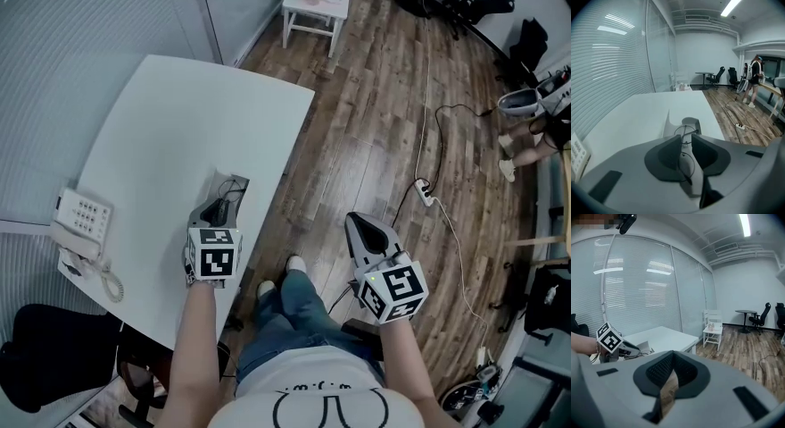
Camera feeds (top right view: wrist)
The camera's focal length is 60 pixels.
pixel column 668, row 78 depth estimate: 152.0 cm
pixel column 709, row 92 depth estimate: 211.2 cm
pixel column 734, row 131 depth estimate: 76.5 cm
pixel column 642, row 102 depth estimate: 35.6 cm
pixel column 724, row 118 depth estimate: 104.0 cm
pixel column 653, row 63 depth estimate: 81.4 cm
